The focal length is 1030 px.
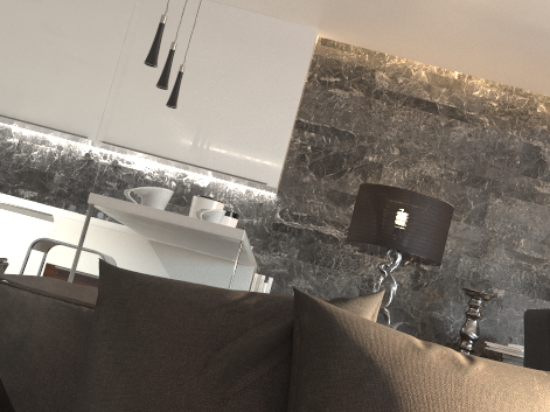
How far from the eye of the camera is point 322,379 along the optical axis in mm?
1459

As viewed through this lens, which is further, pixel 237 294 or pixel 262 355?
pixel 237 294

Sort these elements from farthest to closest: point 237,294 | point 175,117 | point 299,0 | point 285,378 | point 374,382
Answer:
point 175,117
point 299,0
point 237,294
point 285,378
point 374,382

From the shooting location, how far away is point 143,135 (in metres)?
6.28

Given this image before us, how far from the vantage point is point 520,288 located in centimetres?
653

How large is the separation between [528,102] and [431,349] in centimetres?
540

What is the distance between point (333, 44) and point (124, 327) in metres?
5.28

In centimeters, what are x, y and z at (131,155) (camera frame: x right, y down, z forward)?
(-91, -32, 653)

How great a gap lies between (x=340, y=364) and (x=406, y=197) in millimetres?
4561

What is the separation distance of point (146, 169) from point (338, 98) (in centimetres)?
132

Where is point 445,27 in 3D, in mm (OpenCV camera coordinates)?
(952, -996, 5675)

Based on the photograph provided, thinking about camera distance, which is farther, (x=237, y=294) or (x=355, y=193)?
(x=355, y=193)

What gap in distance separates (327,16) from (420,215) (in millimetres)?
1297

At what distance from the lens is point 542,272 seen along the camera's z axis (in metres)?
6.54

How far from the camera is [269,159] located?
626 centimetres

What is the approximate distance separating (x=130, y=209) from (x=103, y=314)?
92.5 inches

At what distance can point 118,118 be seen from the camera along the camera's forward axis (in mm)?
6293

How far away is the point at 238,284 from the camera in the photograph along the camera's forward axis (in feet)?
19.1

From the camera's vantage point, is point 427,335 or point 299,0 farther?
point 427,335

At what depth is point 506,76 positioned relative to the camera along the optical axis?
630cm

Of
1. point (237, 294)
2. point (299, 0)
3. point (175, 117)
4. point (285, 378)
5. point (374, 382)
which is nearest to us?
point (374, 382)

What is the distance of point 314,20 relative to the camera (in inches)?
244

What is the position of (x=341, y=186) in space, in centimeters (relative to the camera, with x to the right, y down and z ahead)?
(43, -13, 660)
